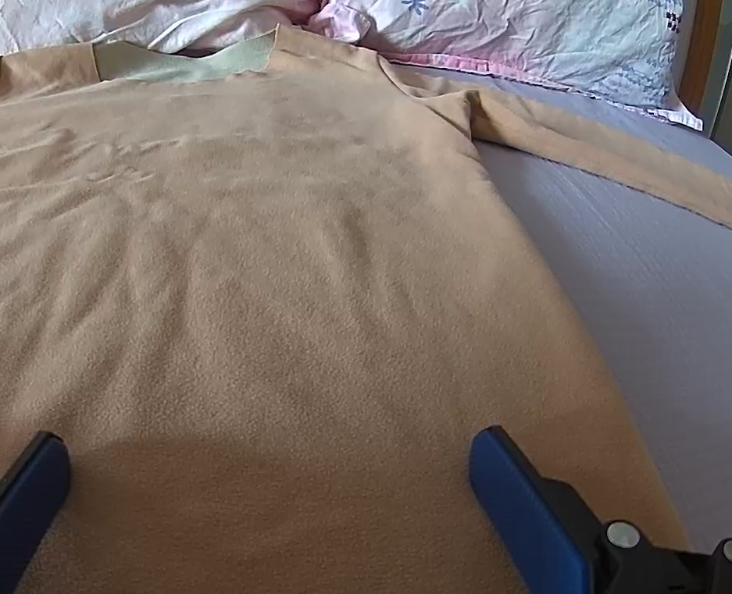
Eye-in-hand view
**Question:** What's the range from the camera to the surface at x=580, y=382? Roughly is fine. Tell me briefly.
**Answer:** Roughly 15 cm.

**Question:** what is distance between the surface at x=580, y=382 and the surface at x=231, y=58
Roughly is fine. Tell me briefly.
**Answer:** About 41 cm apart.

**Question:** Work out how far the surface at x=554, y=326 is from the camera's viewpoint. Roughly is fine. Tell me briefly.
**Answer:** Roughly 16 cm from the viewpoint.

**Question:** How far away from the viewer does the surface at x=450, y=84 sit? Roughly is fine. Answer in a sentence.
**Answer:** Its depth is about 40 cm.

**Question:** Is it more than 30 cm from the camera to the surface at x=598, y=361? (Y/N)
**Answer:** N

